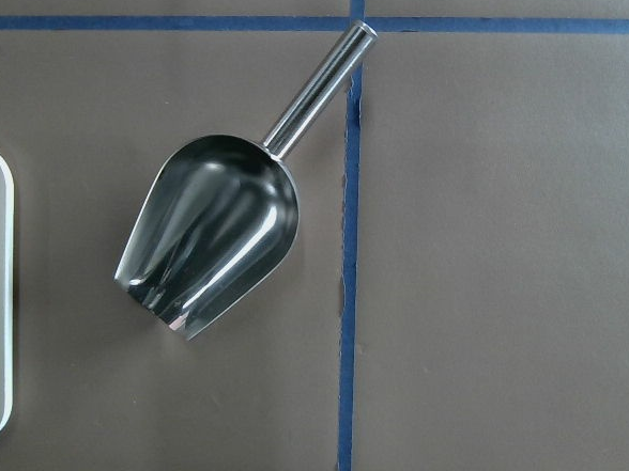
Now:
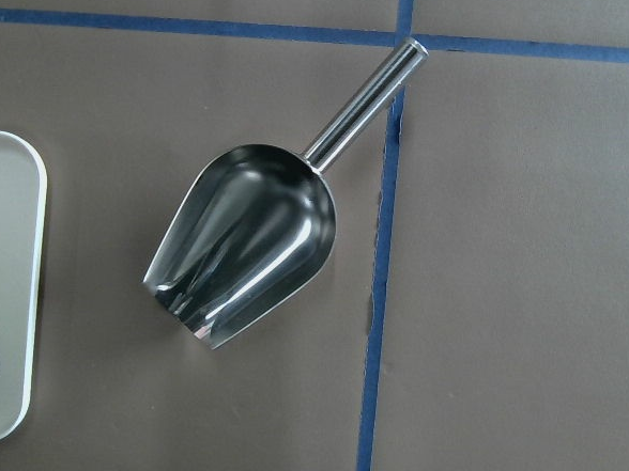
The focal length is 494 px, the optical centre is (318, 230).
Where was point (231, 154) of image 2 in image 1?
[191, 146]
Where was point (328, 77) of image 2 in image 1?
[286, 65]
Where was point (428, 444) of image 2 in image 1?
[406, 420]
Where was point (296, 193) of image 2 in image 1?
[260, 181]
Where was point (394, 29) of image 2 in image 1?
[347, 13]
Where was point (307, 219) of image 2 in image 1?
[272, 206]
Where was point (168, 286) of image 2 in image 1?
[140, 280]
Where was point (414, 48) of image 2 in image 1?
[363, 30]
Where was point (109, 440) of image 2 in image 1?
[94, 437]
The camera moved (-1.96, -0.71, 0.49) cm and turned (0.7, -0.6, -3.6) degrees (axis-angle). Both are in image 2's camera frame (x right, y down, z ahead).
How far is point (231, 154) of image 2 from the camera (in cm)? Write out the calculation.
In image 1: (191, 146)
Lens distortion: small
With the camera's turn undone = (191, 146) rotated by (-0.7, 0.6, 3.6) degrees = (202, 145)
Disparity in x = 202 − 231 = -29 px
Pixels from centre = 202 − 318 = -116 px
Depth = (focal length × move right − pixels from centre × move ahead) ÷ disparity = (494 × (-1.96) − (-116) × 0.49) ÷ (-29) = (-968.24 − (-56.84)) ÷ (-29) = -911.4 ÷ (-29) = 31.4 cm
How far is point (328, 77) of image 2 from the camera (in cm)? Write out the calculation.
In image 1: (286, 65)
Lens distortion: small
With the camera's turn undone = (286, 65) rotated by (-0.7, 0.6, 3.6) degrees = (301, 70)
Disparity in x = 301 − 328 = -27 px
Pixels from centre = 301 − 318 = -17 px
Depth = (focal length × move right − pixels from centre × move ahead) ÷ disparity = (494 × (-1.96) − (-17) × 0.49) ÷ (-27) = (-968.24 − (-8.33)) ÷ (-27) = -959.91 ÷ (-27) = 35.6 cm
